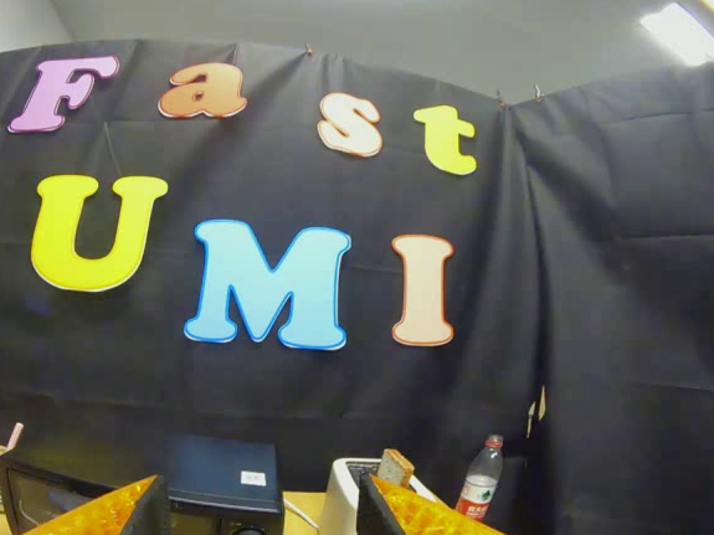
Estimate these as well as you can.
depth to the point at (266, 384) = 0.842 metres.
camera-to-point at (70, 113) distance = 0.785 metres.
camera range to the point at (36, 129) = 0.747 metres.
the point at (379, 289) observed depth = 0.967 metres.
